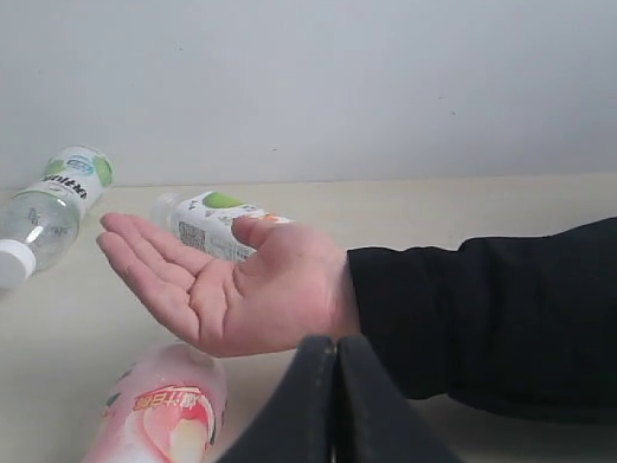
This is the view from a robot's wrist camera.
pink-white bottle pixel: (x=149, y=429)
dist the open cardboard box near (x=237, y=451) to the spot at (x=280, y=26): no open cardboard box visible
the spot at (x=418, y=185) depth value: 68 centimeters
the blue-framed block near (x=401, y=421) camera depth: not in this picture
